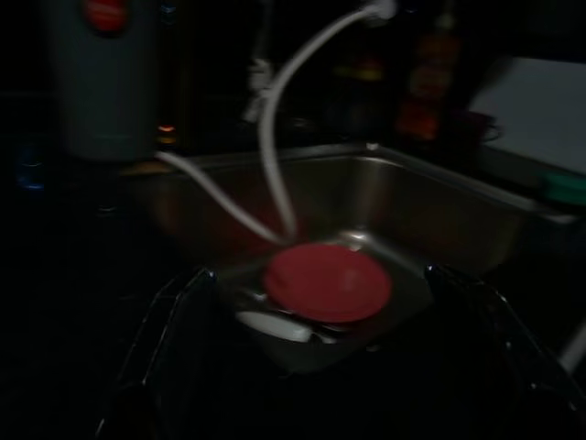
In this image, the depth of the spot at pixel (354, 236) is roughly 0.741 m.
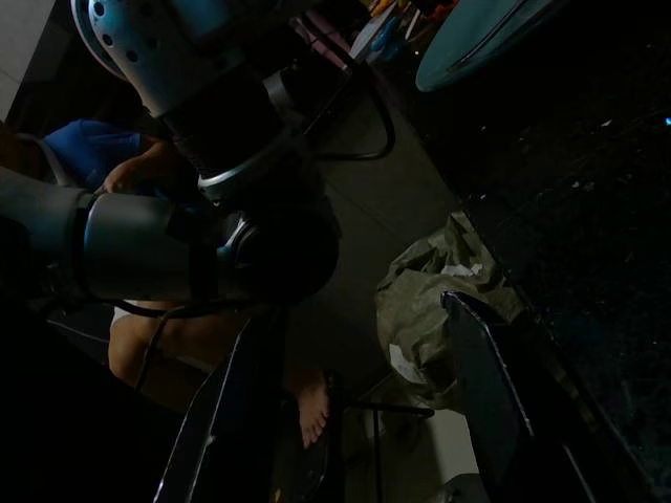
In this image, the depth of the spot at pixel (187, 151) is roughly 0.235 m.
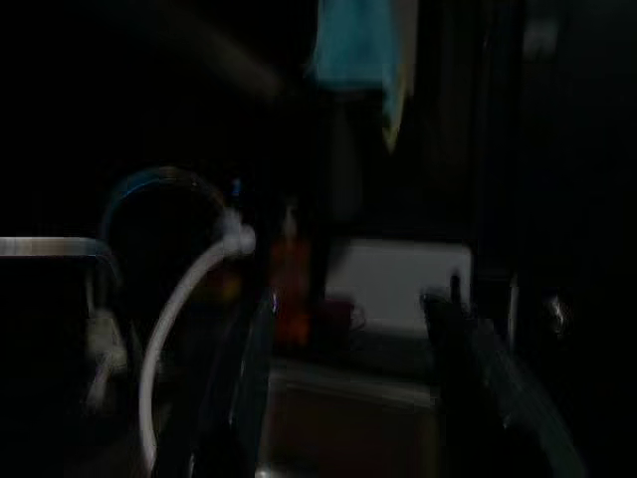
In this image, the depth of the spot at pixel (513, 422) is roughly 0.065 m.
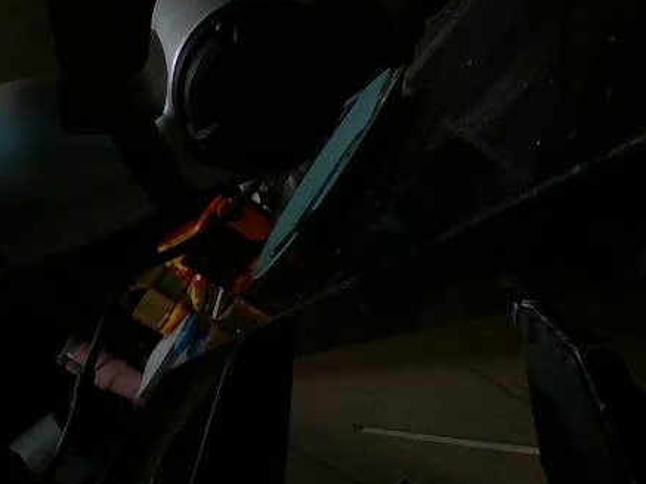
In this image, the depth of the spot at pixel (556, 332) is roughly 0.092 m.
